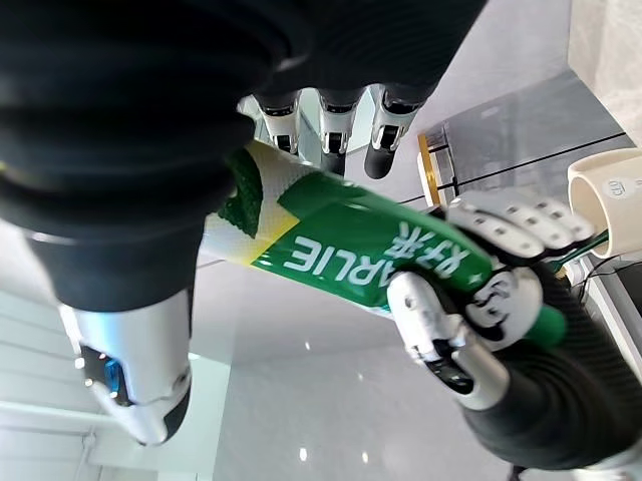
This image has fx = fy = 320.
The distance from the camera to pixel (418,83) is 4 inches.
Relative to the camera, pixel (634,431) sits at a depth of 6 inches.
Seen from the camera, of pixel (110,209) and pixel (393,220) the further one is pixel (393,220).
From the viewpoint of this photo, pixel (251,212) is 5 inches away.
